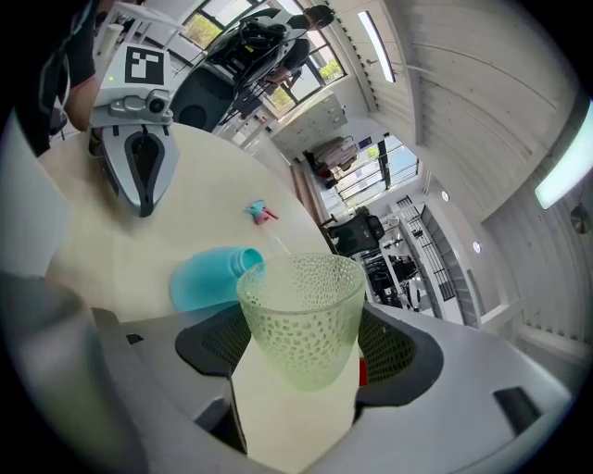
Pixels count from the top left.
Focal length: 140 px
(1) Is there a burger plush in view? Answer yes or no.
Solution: no
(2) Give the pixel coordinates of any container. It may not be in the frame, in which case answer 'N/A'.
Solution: (208, 276)
